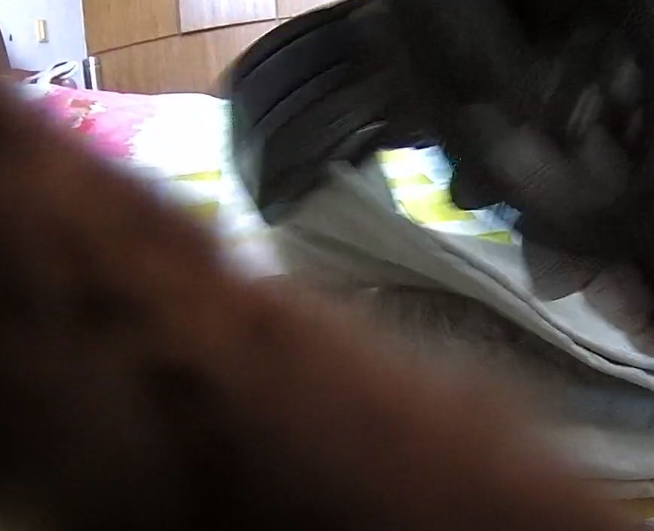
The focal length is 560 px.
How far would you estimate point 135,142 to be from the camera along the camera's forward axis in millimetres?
985

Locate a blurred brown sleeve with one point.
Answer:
(196, 367)

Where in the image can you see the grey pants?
(498, 382)

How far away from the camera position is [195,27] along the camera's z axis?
88.16 inches

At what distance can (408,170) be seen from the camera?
0.621 m

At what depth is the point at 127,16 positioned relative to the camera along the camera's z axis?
2193 mm

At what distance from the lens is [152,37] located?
2.241 m

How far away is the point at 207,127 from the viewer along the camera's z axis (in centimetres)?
104.2

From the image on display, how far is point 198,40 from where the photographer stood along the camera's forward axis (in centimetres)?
226.6

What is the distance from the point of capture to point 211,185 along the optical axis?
2.088 feet
